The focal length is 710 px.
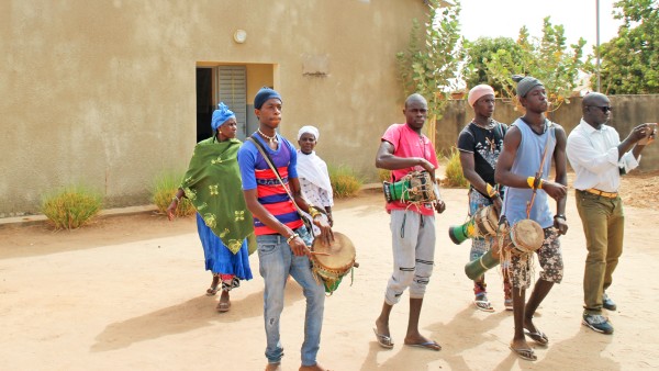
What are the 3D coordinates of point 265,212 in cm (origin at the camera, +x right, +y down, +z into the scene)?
(-37, 16, 408)

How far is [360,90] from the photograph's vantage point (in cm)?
1321

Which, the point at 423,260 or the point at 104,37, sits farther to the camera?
the point at 104,37

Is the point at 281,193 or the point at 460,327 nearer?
the point at 281,193

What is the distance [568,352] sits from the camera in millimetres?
4793

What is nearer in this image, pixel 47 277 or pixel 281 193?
pixel 281 193

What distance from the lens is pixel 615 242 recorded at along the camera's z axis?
5633 millimetres

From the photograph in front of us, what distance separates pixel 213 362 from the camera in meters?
4.60

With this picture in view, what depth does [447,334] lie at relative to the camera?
5.21 m

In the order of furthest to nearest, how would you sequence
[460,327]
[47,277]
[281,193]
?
[47,277]
[460,327]
[281,193]

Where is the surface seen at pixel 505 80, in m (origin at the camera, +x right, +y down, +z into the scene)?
(4.41, -2.62, 17.69)

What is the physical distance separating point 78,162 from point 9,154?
0.92m

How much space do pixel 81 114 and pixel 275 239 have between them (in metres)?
6.63

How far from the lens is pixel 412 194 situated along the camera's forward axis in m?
4.68

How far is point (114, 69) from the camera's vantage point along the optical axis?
33.0 ft

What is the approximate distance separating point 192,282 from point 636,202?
26.8ft

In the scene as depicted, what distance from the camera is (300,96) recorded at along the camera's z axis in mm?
12156

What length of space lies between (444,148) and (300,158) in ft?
46.3

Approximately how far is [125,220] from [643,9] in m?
19.6

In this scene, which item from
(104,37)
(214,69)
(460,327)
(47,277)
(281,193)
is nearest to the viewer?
(281,193)

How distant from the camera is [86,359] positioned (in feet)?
15.3

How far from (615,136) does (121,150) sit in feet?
23.2

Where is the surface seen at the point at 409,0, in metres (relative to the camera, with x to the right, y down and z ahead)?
(1.56, -3.63, 13.87)
